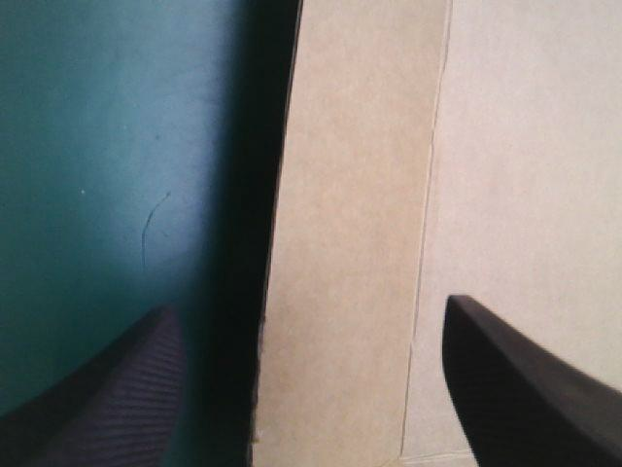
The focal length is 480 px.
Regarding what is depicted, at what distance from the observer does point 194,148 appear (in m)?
0.18

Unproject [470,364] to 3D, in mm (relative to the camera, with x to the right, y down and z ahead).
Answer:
(34, 32, 101)

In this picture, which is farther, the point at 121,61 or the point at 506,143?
the point at 506,143

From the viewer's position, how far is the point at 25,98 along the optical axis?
156 millimetres

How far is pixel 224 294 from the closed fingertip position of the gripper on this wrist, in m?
0.07

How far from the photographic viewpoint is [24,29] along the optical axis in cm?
15.5

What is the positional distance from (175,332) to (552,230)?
0.22 m

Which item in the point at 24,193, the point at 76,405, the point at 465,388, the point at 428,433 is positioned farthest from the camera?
the point at 428,433

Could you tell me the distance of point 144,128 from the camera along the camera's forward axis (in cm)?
17.0

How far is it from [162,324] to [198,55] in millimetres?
111

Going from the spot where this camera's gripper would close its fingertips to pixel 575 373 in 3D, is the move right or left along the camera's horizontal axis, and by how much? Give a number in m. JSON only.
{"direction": "right", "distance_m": 0.043}

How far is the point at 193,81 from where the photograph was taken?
0.18 meters

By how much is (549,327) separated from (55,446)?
256mm

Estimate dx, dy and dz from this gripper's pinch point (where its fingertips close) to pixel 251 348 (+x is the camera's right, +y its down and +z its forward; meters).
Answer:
(-0.023, 0.022, 0.066)

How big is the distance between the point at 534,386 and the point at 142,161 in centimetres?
13.9

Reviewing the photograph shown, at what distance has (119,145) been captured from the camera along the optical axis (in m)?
0.17

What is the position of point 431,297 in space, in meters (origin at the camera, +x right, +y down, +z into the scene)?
(0.058, 0.041, 0.226)

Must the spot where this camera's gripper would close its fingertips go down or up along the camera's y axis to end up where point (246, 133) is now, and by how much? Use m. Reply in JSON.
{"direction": "up", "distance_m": 0.061}

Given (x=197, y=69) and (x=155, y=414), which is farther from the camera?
(x=197, y=69)

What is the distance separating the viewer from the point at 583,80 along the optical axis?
10.64 inches

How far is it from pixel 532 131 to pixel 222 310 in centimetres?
18.4

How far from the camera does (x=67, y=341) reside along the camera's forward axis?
160 mm

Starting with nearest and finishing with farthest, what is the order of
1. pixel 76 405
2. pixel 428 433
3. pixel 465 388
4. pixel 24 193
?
pixel 76 405, pixel 465 388, pixel 24 193, pixel 428 433

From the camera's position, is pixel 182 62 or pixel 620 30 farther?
pixel 620 30

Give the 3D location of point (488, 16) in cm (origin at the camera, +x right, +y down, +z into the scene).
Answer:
(9.0, -9.7, 24.2)

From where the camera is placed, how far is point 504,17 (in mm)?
246
